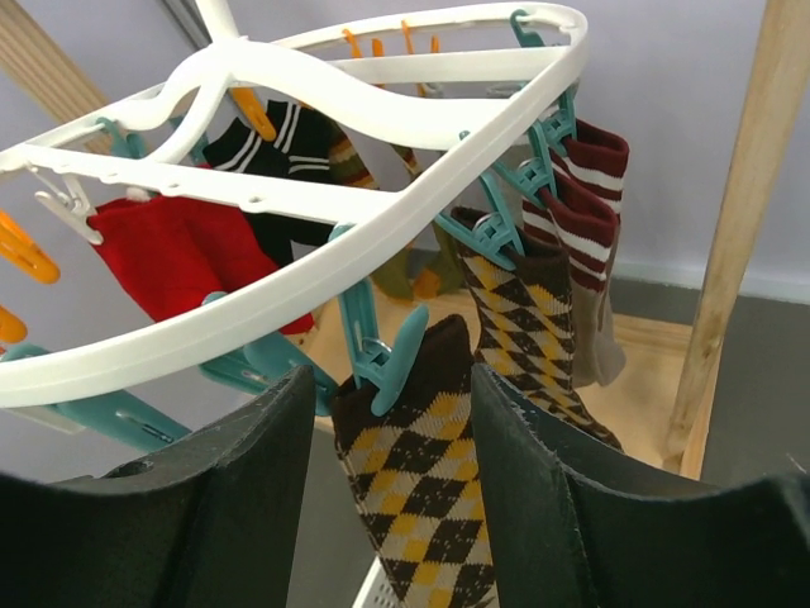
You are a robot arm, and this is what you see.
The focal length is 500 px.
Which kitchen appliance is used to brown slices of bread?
A toaster
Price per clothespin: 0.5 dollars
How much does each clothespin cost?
Each clothespin costs 0.5 dollars.
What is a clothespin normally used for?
It is used to hold laundry in place while it dries.
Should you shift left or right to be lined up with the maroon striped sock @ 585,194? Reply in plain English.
To grasp the maroon striped sock @ 585,194, the jaws have to slide right.
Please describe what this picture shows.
Black gripper fingers reach toward a patterned sock clipped to a white plastic drying rack, with other socks hanging around it.
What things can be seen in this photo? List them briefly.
Socks, clothespins, a white hanging rack, black gripper fingers, wooden pieces
